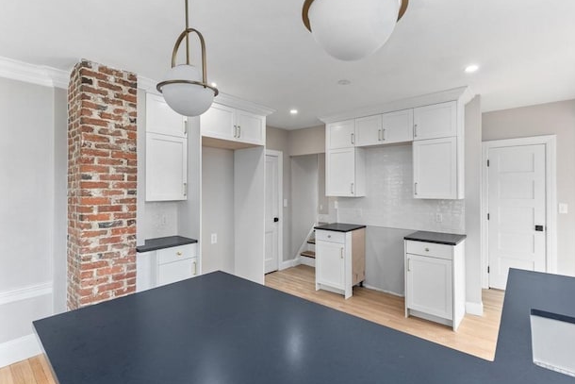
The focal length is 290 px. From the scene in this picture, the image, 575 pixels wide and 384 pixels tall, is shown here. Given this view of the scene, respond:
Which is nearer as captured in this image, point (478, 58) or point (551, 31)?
point (551, 31)

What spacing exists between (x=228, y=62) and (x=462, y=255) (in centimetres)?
321

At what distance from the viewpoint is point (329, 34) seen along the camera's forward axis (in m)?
0.80

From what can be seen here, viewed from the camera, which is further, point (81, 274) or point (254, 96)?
point (254, 96)

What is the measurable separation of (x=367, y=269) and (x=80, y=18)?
4.15 m

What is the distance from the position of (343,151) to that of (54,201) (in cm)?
339

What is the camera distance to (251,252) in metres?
4.01

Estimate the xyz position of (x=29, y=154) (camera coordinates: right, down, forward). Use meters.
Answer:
(-2.30, -0.34, 2.63)

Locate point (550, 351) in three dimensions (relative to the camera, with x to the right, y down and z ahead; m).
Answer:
(1.21, 0.73, 1.30)

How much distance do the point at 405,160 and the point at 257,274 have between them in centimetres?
252

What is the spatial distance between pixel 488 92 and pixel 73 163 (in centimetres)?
434

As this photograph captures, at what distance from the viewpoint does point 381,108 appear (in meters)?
3.70

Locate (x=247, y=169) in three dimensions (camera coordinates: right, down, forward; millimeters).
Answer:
(-556, -318, 4048)

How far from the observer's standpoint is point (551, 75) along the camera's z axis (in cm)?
275

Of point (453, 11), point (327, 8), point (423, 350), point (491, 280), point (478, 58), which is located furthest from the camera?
point (491, 280)

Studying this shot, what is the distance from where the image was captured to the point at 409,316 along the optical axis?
11.0 ft

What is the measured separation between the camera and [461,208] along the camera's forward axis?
3.41 meters

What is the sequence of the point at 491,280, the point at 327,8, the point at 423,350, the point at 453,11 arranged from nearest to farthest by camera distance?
the point at 327,8 → the point at 423,350 → the point at 453,11 → the point at 491,280

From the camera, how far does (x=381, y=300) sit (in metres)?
3.82

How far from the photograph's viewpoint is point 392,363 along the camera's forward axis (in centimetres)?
85

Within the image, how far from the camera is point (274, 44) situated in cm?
219

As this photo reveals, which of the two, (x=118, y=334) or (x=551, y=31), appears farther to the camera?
(x=551, y=31)

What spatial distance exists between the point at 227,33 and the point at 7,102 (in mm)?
2085
